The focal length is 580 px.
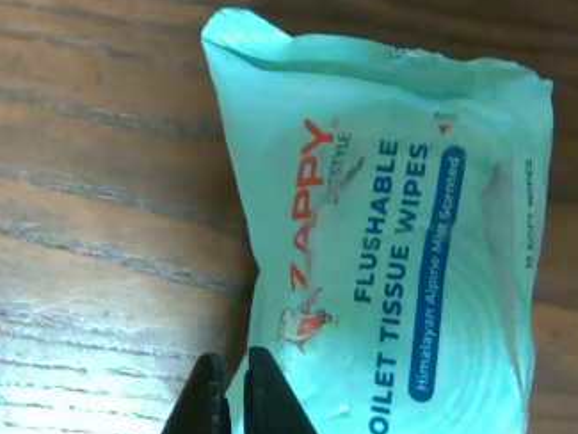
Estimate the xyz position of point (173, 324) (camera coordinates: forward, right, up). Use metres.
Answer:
(0.141, -0.029, -0.026)

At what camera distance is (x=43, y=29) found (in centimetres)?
13.1

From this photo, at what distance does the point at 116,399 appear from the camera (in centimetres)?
14.1

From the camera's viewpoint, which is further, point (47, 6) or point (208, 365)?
point (47, 6)

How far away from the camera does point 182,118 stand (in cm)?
13.7

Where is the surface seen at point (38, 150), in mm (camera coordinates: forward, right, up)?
(133, -61, 16)

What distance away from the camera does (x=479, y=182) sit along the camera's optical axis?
11.9cm

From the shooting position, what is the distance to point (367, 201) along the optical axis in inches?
4.58

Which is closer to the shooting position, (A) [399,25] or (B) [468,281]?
(B) [468,281]

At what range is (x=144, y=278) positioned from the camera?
5.49 inches

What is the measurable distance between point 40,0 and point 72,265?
0.065m

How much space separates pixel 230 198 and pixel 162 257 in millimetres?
22

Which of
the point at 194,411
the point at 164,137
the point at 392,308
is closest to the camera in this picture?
the point at 194,411

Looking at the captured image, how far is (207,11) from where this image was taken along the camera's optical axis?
5.33 inches

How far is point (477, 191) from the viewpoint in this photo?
11.9 centimetres

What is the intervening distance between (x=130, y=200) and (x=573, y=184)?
0.109 metres

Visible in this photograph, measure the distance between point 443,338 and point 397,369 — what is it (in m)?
0.011

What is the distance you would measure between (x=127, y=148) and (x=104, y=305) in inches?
1.53

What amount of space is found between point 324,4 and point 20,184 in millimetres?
86

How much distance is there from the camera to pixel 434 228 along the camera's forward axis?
11.7 cm

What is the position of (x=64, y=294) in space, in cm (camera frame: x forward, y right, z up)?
(13.7, -5.5, -1.9)

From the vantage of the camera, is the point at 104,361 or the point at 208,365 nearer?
the point at 208,365

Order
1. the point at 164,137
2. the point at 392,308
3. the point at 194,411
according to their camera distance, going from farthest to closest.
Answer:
the point at 164,137 > the point at 392,308 > the point at 194,411
